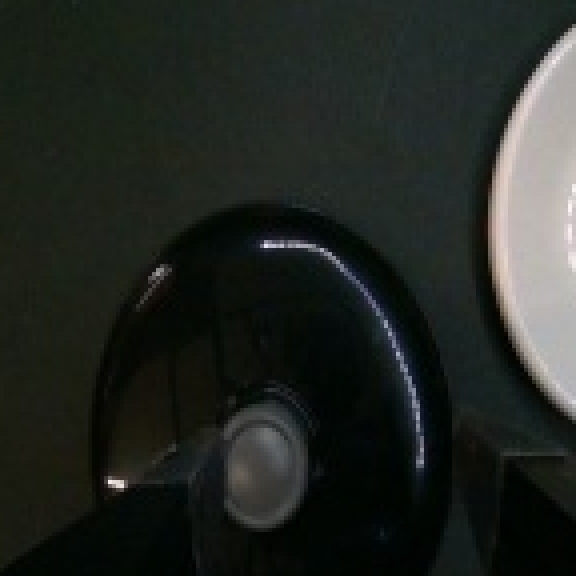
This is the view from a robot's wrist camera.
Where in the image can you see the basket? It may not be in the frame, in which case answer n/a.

n/a

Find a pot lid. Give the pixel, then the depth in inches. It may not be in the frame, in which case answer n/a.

x=274, y=446, 6.7 inches

